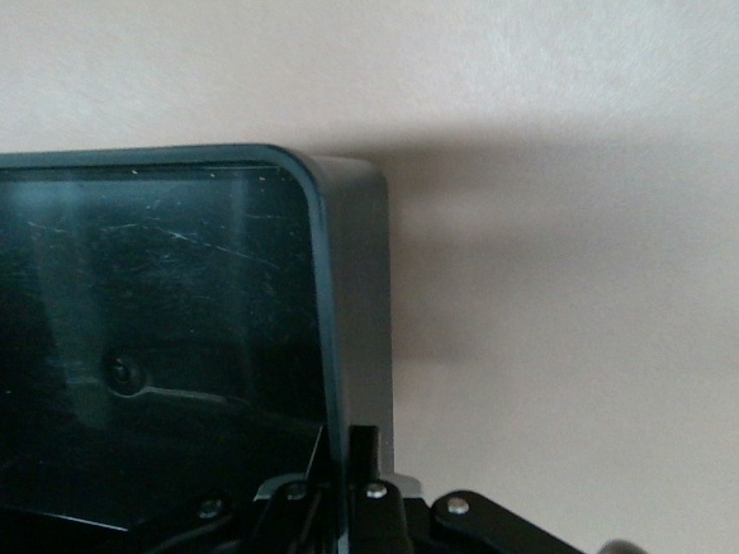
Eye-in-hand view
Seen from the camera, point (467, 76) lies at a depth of 23 centimeters.
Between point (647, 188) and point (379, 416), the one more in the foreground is point (379, 416).
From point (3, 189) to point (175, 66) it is 11 centimeters.
